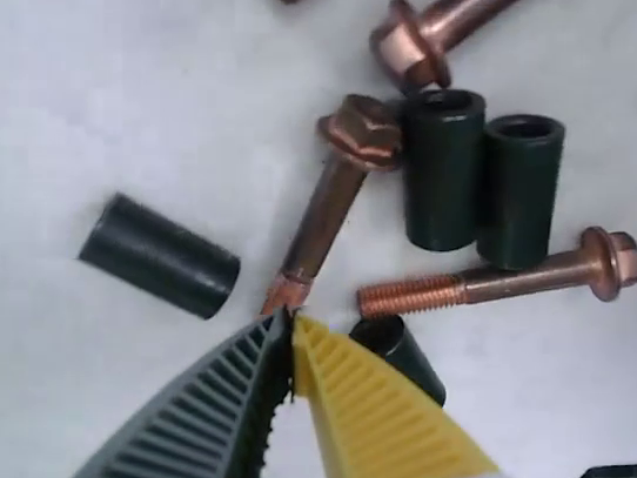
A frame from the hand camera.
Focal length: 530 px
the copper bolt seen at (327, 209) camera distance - 13 centimeters
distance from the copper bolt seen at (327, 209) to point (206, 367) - 5 centimeters
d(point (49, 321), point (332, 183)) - 9 centimeters
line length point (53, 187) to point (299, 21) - 7 centimeters
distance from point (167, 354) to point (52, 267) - 4 centimeters
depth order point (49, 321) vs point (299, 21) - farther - point (49, 321)
